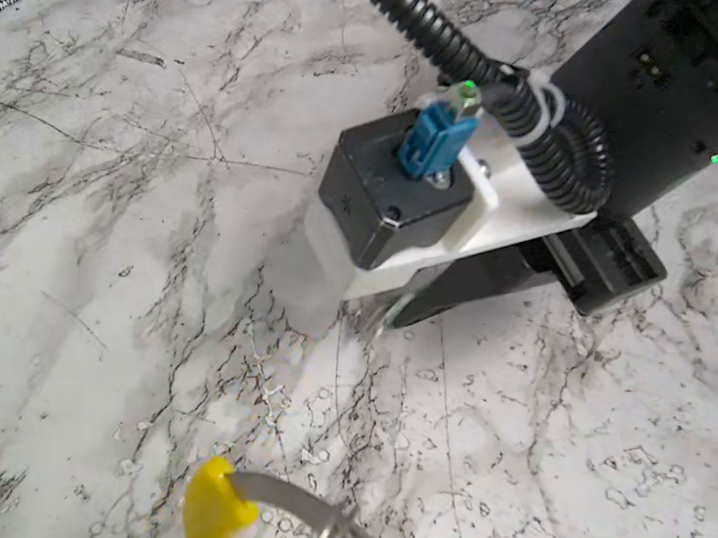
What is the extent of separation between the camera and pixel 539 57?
0.47 meters

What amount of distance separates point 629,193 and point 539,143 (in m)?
0.06

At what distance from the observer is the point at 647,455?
0.27m

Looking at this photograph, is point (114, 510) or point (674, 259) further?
point (674, 259)

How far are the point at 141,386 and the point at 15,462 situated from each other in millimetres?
62

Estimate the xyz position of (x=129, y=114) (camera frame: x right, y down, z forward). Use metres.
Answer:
(-0.160, -0.099, 0.391)

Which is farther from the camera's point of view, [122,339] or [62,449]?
[122,339]

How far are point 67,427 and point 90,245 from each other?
107 millimetres

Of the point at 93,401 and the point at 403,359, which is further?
the point at 403,359

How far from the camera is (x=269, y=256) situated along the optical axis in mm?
320

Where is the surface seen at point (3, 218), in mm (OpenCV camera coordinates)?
(-211, -28, 320)

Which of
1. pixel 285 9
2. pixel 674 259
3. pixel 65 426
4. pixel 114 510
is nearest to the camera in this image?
pixel 114 510

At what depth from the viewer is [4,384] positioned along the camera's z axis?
253 mm

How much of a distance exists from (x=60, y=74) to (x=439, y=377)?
13.58 inches

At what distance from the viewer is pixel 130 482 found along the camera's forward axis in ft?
0.76

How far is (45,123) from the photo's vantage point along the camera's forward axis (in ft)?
1.24

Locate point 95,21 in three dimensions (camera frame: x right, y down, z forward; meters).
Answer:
(-0.218, -0.190, 0.464)

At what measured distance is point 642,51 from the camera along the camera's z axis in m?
0.21

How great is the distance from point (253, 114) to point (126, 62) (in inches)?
4.68

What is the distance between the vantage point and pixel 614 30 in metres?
0.21

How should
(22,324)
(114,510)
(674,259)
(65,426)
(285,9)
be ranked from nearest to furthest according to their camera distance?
(114,510)
(65,426)
(22,324)
(674,259)
(285,9)

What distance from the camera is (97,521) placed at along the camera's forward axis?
0.22 meters

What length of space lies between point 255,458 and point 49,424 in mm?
96
